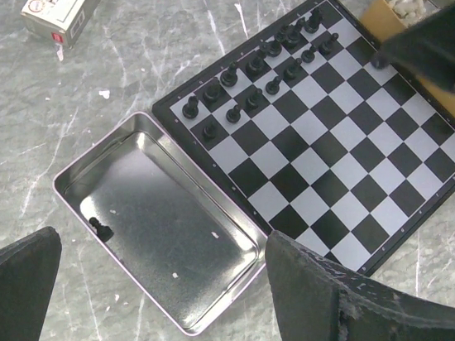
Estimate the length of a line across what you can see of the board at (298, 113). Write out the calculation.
Actual size: about 28.4 cm
Endpoints: (234, 48), (414, 231)
Apparent size = sqrt((414 - 234)^2 + (231 - 48)^2) = 257 px
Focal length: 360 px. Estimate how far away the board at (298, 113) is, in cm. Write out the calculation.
Depth = focal length * actual size / apparent size = 360 * 28.4 / 257 = 39.8 cm
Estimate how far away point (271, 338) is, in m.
0.356
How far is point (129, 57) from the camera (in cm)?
41.8
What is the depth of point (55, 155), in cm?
38.2
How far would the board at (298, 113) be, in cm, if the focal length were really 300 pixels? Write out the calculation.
Depth = focal length * actual size / apparent size = 300 * 28.4 / 257 = 33.2 cm
